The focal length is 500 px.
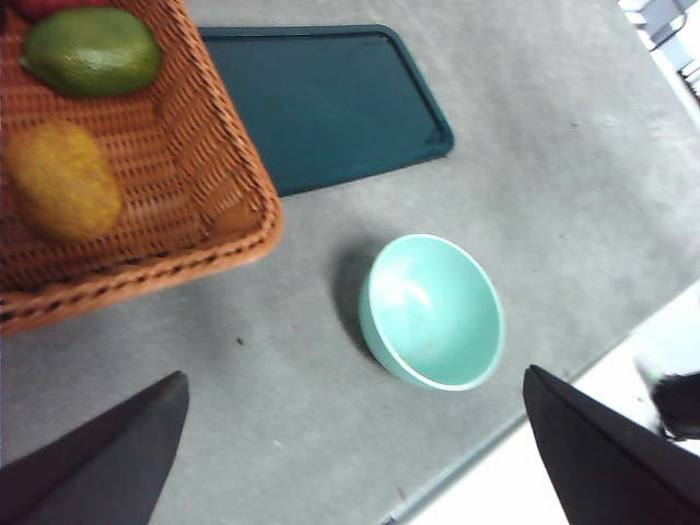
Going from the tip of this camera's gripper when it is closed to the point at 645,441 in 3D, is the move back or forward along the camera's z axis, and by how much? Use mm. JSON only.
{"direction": "back", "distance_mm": 38}

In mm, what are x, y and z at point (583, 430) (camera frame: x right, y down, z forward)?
(42, 32, 94)

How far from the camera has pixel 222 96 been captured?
1.112 ft

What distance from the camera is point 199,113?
0.345 metres

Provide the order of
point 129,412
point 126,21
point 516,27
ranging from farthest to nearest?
1. point 516,27
2. point 126,21
3. point 129,412

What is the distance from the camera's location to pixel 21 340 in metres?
0.287

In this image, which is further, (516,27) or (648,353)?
(516,27)

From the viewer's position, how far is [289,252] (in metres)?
0.392

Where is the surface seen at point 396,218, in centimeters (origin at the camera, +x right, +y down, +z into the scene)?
(3.5, -4.2, 46.0)

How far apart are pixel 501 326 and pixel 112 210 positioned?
29.2 centimetres

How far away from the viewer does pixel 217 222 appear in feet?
1.143

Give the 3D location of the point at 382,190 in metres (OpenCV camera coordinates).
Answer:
(0.022, -0.068, 0.463)

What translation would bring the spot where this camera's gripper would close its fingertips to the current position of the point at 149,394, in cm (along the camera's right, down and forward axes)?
(-4.6, -0.1, -1.6)

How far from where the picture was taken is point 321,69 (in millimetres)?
480

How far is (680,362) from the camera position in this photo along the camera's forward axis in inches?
22.87

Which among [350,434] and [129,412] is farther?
[350,434]

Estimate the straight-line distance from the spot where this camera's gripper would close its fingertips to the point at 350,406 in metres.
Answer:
0.257

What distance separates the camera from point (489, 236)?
0.509 metres

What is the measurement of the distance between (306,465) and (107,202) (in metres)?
0.209

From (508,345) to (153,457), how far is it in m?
0.408

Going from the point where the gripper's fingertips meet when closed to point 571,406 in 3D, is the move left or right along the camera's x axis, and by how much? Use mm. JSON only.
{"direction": "right", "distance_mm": 41}

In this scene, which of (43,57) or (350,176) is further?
(350,176)

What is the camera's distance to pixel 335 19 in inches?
20.55

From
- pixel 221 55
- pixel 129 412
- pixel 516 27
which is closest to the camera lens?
pixel 129 412

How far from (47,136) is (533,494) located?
0.434 meters

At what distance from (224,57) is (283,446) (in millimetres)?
322

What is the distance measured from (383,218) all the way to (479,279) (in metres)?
0.103
